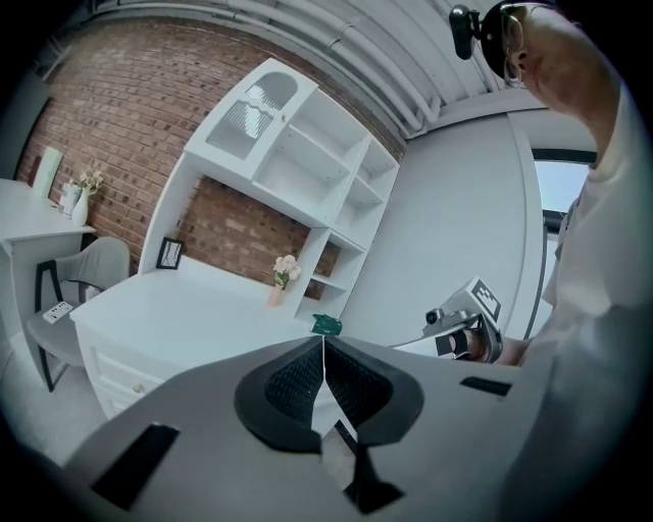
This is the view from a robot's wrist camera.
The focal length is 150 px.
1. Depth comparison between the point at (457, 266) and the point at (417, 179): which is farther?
point at (417, 179)
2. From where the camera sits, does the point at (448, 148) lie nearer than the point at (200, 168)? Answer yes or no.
no
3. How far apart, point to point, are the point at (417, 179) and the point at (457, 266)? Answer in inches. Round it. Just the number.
33
